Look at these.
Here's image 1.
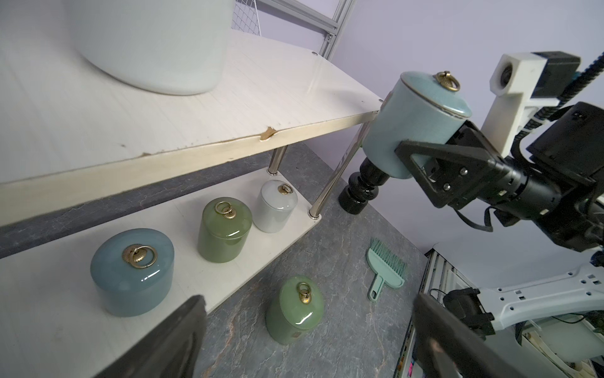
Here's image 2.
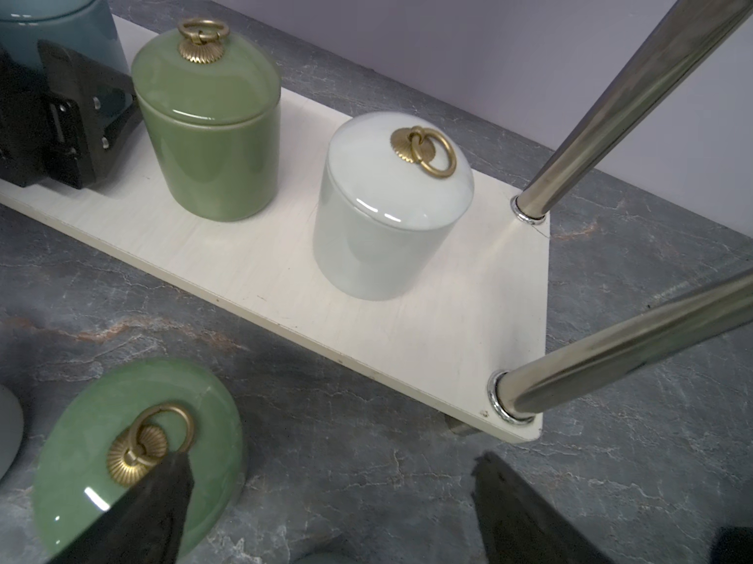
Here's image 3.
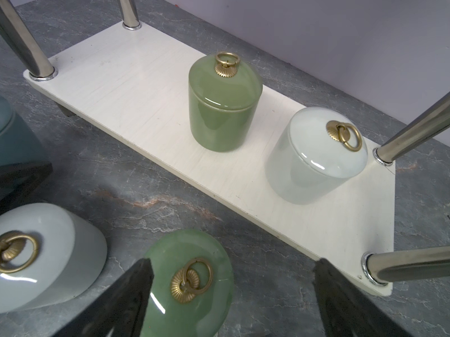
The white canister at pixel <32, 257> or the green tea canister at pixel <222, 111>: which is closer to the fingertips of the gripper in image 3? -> green tea canister
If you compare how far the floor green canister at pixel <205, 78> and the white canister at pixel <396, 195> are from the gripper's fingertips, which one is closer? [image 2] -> white canister
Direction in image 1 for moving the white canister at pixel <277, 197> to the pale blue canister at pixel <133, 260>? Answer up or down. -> down
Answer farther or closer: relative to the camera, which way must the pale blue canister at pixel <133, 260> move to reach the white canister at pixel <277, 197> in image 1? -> farther
